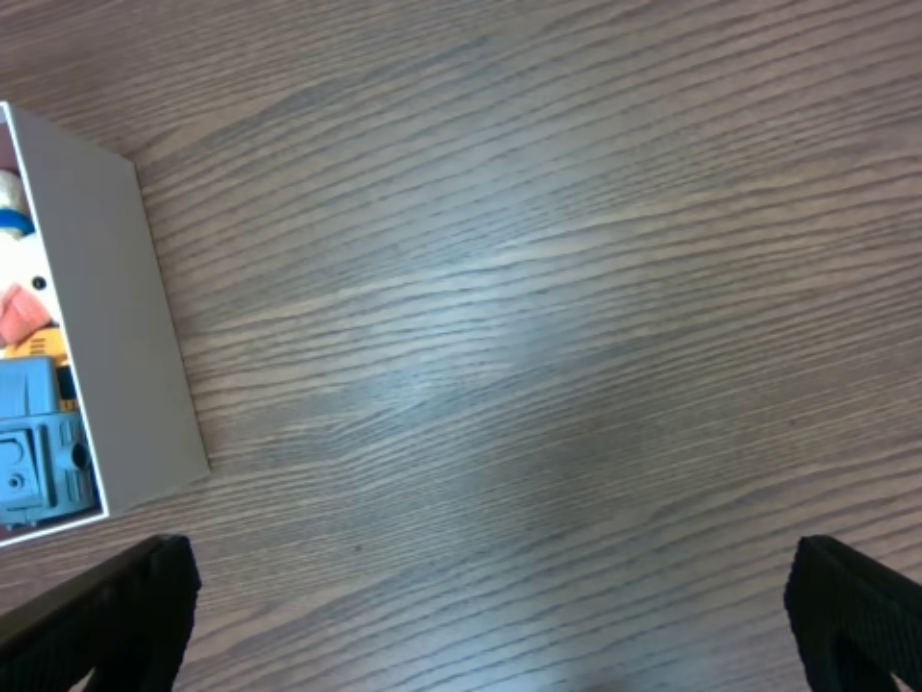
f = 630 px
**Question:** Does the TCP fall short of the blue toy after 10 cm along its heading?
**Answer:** Yes.

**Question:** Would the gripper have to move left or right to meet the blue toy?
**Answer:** Left, as far as I can tell.

